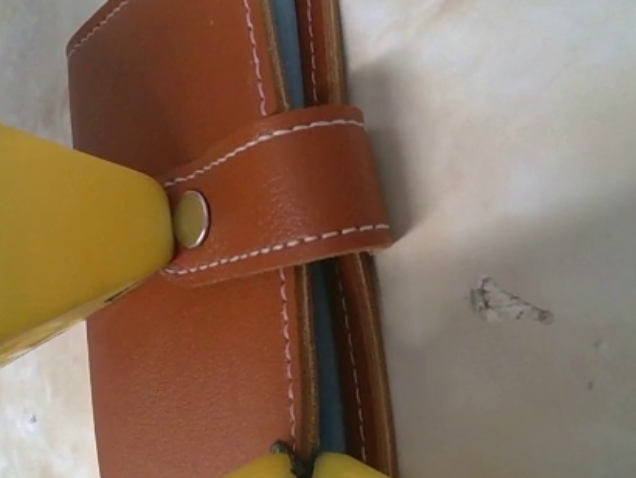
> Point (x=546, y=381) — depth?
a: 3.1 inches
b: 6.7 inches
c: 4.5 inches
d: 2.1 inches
a
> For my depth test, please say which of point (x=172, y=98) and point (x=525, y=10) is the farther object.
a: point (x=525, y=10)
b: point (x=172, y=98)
b
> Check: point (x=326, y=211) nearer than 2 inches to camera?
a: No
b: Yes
a
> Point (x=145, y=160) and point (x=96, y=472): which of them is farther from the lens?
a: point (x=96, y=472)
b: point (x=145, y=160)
a
